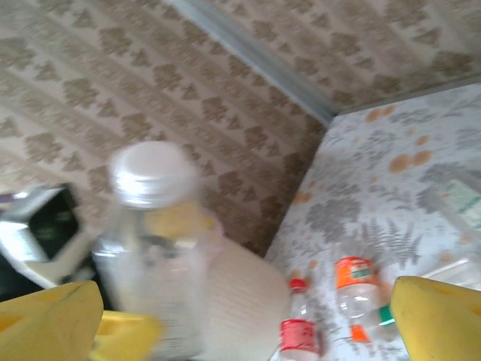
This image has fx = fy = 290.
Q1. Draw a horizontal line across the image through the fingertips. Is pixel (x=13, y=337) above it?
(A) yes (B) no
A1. B

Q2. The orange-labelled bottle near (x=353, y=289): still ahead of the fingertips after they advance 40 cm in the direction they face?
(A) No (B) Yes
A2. A

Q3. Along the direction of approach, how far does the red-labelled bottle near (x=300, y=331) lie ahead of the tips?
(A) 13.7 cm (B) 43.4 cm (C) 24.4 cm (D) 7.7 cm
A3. C

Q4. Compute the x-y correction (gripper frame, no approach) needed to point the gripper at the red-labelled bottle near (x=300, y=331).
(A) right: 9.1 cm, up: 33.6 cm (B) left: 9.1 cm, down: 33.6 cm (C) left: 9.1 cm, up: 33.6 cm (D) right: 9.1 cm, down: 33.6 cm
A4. D

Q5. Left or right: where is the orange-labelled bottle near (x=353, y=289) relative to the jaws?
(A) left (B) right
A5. B

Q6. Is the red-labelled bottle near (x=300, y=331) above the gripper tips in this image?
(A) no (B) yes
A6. A

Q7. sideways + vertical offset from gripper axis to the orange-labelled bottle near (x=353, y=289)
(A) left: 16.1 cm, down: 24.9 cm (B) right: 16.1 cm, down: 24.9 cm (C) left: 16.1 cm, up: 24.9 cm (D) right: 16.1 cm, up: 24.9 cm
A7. B

